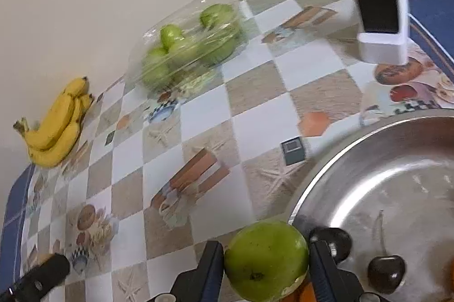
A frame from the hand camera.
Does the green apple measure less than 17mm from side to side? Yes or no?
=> no
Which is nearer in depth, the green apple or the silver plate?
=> the green apple
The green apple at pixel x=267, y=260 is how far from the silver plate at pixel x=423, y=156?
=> 154mm
